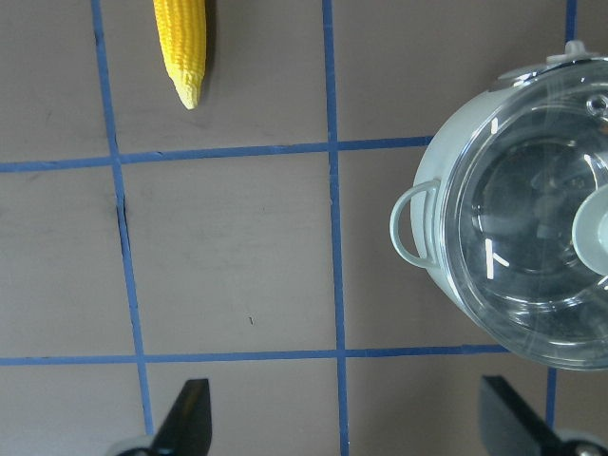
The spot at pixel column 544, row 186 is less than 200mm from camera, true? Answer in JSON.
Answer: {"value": false}
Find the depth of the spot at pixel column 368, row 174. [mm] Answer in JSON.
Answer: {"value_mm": 473}
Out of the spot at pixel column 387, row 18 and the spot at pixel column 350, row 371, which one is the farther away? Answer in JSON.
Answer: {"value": "spot at pixel column 350, row 371"}
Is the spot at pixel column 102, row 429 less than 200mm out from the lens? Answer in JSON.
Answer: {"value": false}
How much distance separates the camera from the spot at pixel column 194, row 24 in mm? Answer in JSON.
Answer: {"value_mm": 425}
